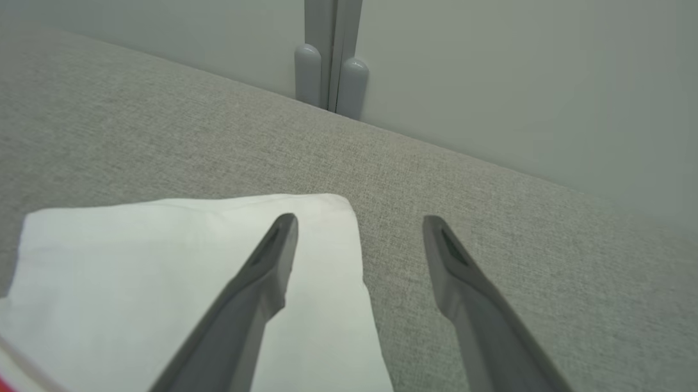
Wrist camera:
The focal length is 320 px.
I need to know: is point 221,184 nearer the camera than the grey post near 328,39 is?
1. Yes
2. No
1

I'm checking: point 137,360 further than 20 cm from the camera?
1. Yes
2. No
2

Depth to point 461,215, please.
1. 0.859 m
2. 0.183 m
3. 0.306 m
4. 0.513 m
2

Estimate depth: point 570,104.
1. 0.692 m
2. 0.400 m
2

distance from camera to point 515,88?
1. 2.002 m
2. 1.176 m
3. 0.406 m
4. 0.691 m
3

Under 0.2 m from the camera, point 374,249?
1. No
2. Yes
2

